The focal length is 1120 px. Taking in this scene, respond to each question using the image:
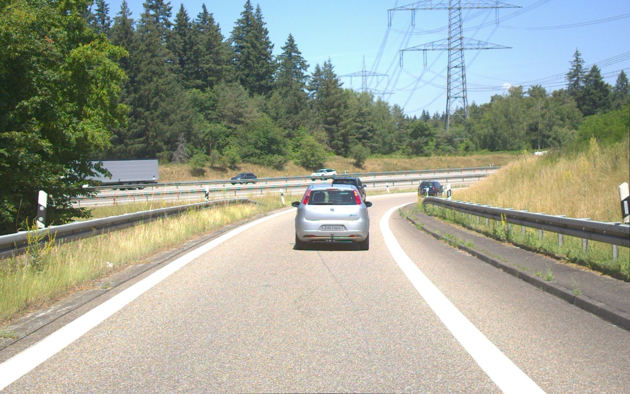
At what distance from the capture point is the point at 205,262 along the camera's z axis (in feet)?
68.8

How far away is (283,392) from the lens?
826 centimetres

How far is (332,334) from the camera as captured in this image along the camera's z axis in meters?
11.4

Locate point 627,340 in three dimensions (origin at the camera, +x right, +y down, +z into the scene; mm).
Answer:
(3126, 1454, 11177)

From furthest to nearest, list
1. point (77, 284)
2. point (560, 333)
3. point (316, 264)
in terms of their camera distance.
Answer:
point (316, 264), point (77, 284), point (560, 333)

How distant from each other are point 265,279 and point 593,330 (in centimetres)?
689

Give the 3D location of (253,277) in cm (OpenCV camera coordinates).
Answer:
(-95, 135, 1793)

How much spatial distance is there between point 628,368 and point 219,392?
11.7 feet

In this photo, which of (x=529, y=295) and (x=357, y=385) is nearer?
(x=357, y=385)

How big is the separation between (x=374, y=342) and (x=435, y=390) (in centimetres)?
250

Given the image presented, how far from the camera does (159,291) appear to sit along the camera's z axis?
15.6 m

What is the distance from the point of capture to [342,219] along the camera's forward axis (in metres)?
23.7

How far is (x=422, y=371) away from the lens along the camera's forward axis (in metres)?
9.20

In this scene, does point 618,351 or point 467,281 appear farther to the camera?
point 467,281

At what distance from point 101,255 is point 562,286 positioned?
7152mm

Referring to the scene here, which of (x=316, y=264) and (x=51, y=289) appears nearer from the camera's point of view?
(x=51, y=289)

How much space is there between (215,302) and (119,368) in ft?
16.4

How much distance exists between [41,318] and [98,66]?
1630cm

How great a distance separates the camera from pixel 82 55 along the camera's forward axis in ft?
90.1

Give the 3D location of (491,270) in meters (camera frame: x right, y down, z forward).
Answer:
(3.16, 1.36, 19.94)

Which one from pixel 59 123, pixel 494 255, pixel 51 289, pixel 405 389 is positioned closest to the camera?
pixel 405 389

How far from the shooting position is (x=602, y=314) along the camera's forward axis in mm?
13086

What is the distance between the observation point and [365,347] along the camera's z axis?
417 inches
